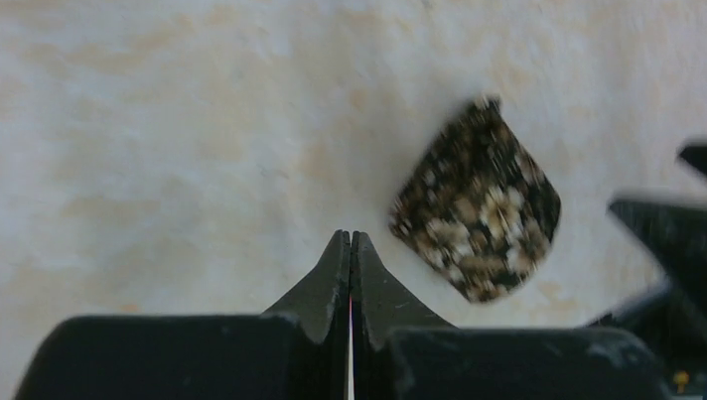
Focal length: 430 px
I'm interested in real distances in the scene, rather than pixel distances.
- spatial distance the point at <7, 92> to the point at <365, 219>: 7in
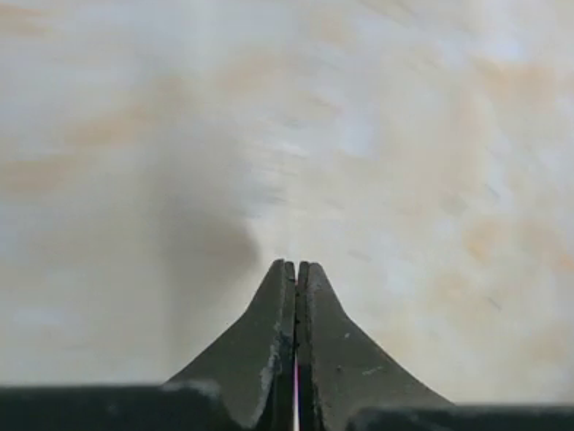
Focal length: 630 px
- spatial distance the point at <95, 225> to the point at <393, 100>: 3in
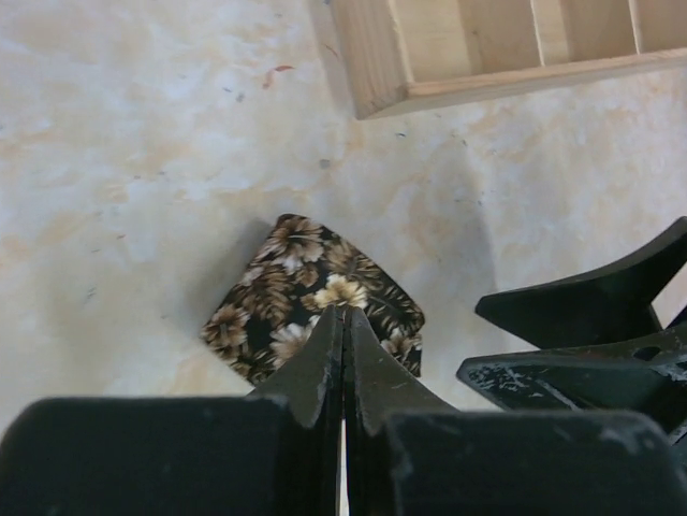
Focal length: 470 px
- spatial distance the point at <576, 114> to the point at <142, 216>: 14in
